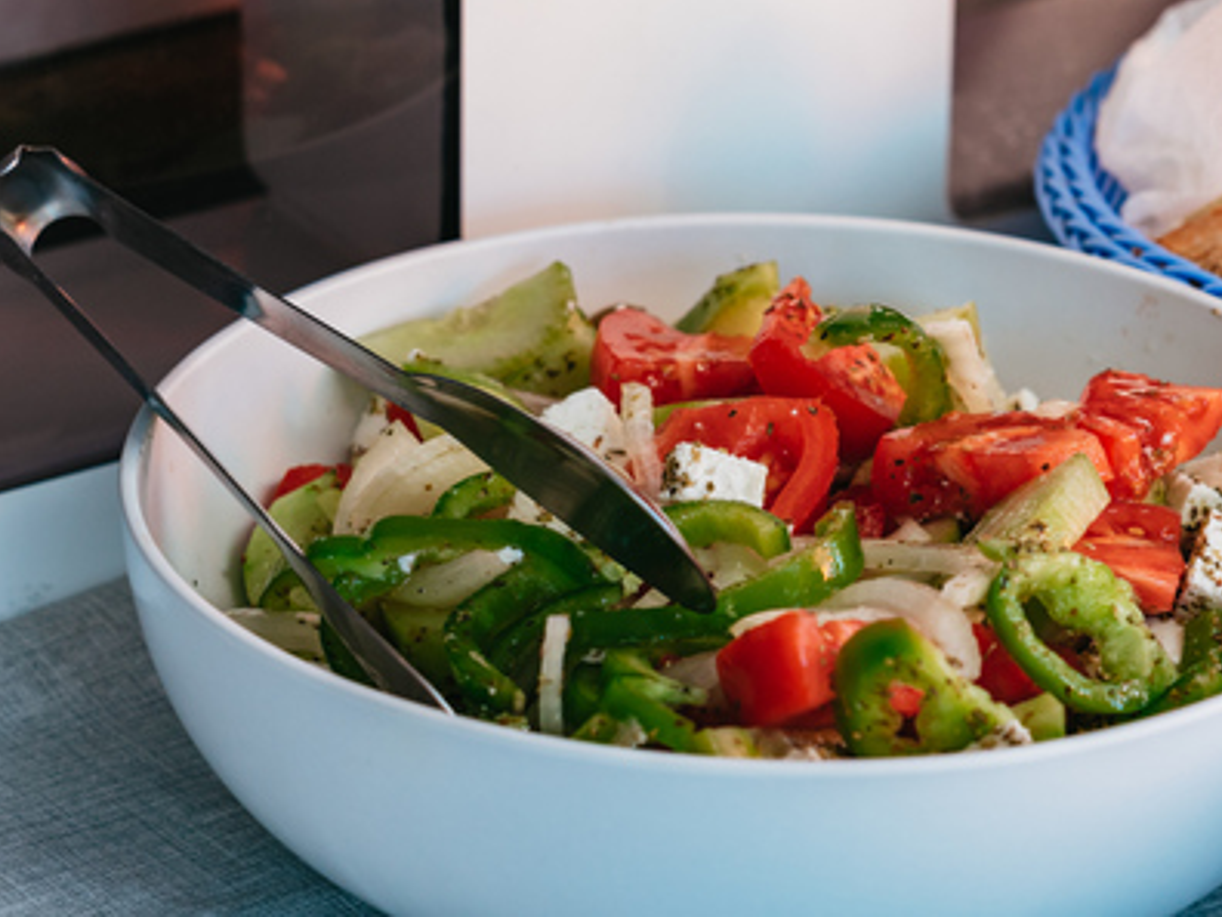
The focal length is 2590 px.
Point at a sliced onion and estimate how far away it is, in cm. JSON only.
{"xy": [918, 615], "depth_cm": 55.6}
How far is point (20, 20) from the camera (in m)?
0.649
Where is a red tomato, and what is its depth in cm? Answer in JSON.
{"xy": [973, 461], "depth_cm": 61.3}
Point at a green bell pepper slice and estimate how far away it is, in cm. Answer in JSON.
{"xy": [742, 597], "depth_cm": 55.7}
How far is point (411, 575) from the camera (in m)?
0.590
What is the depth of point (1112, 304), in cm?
70.7
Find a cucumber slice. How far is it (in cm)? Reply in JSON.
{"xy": [504, 338], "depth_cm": 68.8}
